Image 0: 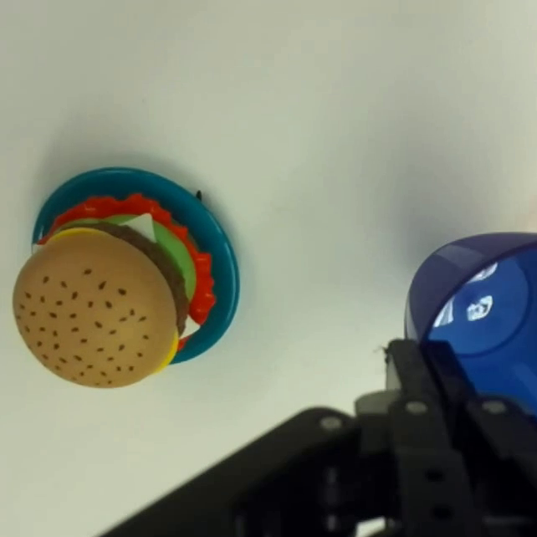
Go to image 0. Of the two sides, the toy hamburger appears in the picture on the left.
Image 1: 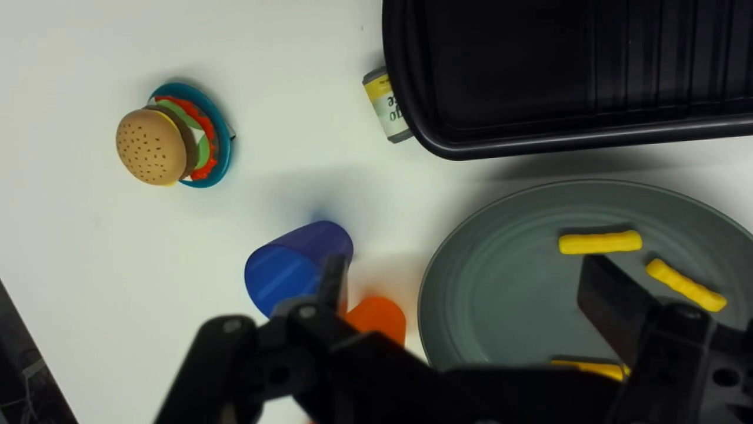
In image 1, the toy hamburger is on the left.
